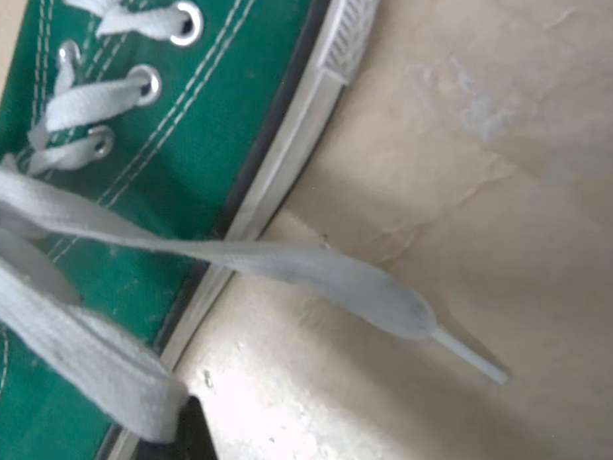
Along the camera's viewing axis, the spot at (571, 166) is 12 cm out.
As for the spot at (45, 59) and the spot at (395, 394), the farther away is the spot at (395, 394).
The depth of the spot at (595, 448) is 12 cm.
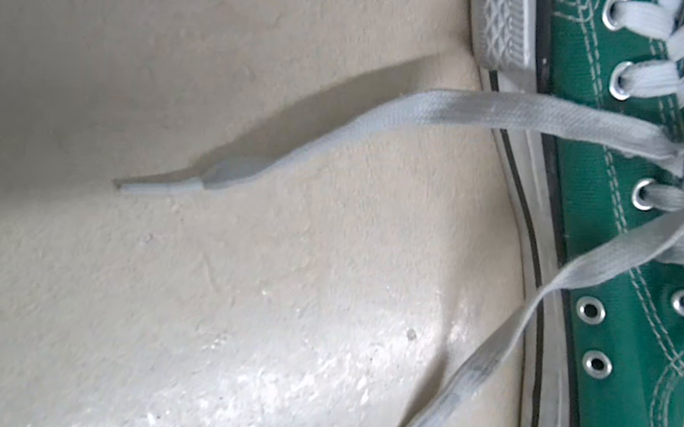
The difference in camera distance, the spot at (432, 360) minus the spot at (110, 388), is 3 cm.
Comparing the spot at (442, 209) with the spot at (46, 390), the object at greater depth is the spot at (442, 209).
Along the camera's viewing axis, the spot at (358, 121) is 16 cm out.
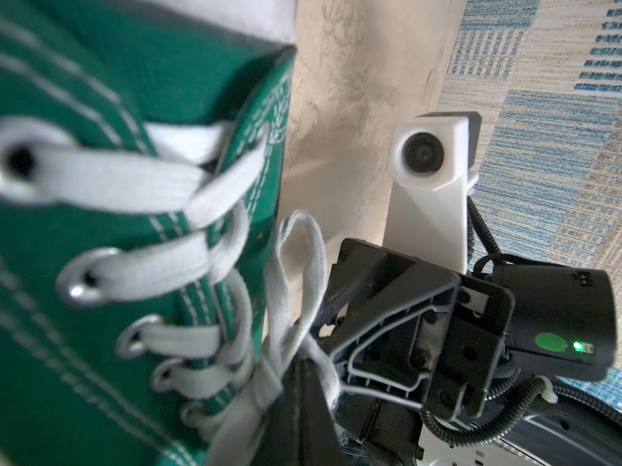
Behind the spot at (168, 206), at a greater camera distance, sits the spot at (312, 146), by 11 cm.
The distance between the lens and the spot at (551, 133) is 45 cm.
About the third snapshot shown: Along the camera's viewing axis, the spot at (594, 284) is 16 cm out.
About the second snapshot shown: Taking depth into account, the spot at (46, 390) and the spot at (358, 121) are 10 cm apart.
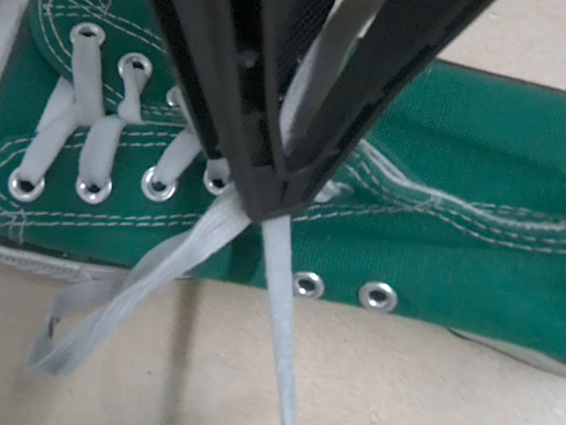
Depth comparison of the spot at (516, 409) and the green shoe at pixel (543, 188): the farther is the spot at (516, 409).
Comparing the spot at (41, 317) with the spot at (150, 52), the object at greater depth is the spot at (41, 317).
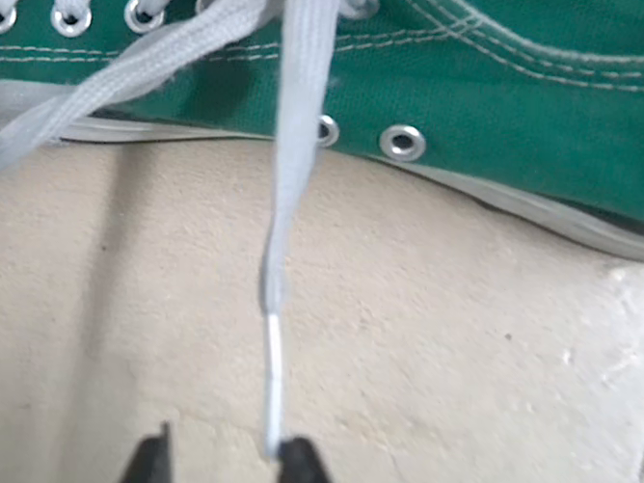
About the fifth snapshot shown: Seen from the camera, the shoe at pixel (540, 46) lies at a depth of 13 cm.
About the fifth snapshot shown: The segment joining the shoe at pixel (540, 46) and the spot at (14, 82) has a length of 12 cm.
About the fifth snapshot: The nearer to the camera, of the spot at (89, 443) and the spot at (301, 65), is the spot at (301, 65).
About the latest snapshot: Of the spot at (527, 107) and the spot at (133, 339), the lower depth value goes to the spot at (527, 107).
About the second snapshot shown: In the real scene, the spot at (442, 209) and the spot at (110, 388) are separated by 10 cm, point to point.
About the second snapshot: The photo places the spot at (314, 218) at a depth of 17 cm.
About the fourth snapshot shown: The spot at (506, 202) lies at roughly 12 cm from the camera.
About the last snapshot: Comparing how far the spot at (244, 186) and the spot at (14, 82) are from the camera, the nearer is the spot at (14, 82).
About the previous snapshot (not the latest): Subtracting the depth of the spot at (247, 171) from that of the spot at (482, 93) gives 4 cm.
